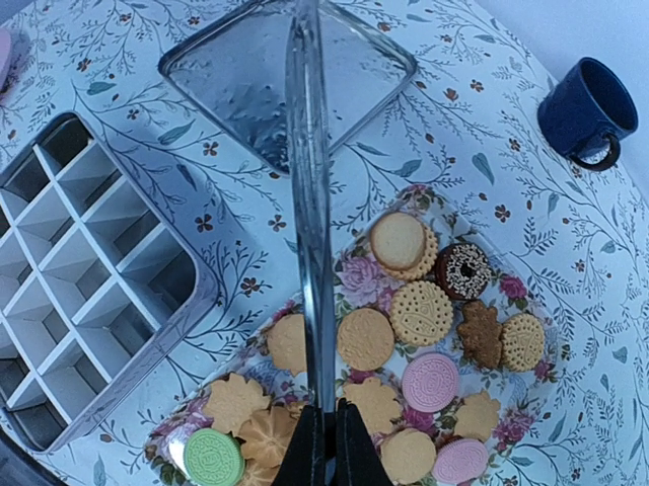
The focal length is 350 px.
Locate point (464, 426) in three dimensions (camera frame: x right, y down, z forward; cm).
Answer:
(10.1, 13.5, 21.2)

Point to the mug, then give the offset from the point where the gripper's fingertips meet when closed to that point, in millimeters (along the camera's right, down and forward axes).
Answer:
[588, 106], offset (238, -174, 142)

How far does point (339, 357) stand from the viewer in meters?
0.23

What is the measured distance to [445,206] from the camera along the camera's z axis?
0.839 feet

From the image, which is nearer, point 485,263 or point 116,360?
point 116,360

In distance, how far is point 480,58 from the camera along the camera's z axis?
32.7cm

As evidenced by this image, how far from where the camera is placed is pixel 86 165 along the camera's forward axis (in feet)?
0.66

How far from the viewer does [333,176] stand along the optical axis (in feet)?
0.87

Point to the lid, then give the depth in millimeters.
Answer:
(274, 71), 282 millimeters

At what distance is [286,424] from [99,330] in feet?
0.46

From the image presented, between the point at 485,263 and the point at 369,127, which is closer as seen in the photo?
the point at 485,263

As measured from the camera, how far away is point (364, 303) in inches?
9.49

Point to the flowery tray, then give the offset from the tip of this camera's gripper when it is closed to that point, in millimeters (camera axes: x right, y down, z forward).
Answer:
[357,275], offset (21, -27, 152)

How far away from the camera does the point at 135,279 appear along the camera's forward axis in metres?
0.20

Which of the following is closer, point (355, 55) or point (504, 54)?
point (355, 55)

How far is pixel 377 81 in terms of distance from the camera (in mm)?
292

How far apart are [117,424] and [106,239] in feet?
0.45

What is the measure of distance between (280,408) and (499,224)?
9.03 inches

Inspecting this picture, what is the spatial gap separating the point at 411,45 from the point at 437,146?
0.13 meters

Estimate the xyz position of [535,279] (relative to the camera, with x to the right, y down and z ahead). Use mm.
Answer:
(187, 35, 267)
